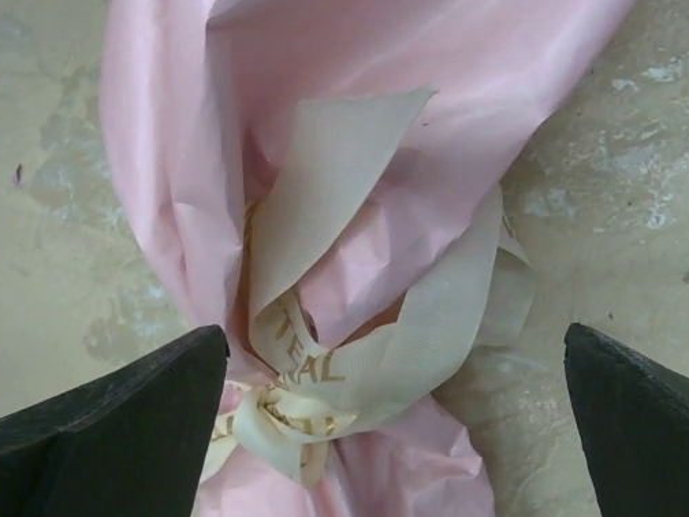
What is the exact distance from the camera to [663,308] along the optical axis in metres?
0.21

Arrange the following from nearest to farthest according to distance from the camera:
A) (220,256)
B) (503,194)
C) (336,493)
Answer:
1. (220,256)
2. (336,493)
3. (503,194)

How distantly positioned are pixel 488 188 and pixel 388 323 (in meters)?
0.05

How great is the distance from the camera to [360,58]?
17.9 cm

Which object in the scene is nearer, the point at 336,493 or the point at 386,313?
the point at 386,313

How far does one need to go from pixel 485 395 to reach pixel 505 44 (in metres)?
0.14

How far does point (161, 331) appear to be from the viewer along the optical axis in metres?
0.30

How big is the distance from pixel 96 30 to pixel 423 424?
0.24 m

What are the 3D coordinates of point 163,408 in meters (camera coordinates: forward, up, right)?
(0.113, -0.028, -0.033)

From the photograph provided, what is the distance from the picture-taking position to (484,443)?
0.24 metres

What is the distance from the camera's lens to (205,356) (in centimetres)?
13.6

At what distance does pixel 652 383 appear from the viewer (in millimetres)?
96

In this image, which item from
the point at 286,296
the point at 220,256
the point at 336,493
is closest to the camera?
the point at 220,256

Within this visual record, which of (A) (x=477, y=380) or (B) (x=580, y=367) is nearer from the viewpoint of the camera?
(B) (x=580, y=367)

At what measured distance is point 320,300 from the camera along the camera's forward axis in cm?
17.5

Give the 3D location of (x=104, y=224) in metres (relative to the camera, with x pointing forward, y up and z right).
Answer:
(0.302, 0.016, -0.117)

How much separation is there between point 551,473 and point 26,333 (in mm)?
274

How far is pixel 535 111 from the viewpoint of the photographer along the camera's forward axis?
158mm

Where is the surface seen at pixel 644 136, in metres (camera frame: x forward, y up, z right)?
(0.211, 0.045, 0.111)

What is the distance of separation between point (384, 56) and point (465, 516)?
165 mm

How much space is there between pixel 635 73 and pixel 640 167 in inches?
1.36

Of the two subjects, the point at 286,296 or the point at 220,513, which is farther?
the point at 220,513

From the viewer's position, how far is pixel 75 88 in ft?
0.98
